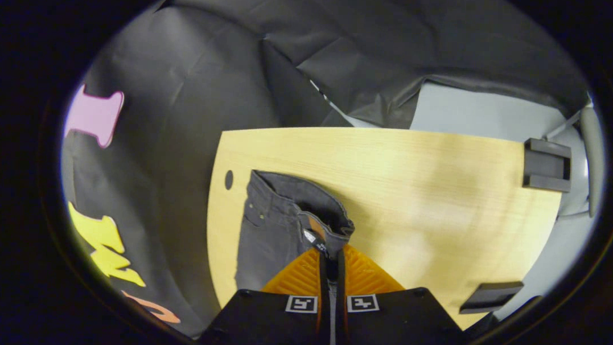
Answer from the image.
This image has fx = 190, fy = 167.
How far does pixel [390, 289] lie from the point of view of this shot (cm)? A rough figure will do. Number only. Answer: 7
Would you say the jeans lies more than 70 centimetres from where the camera is? Yes or no? (Use absent if it's out of view.) Answer: No.
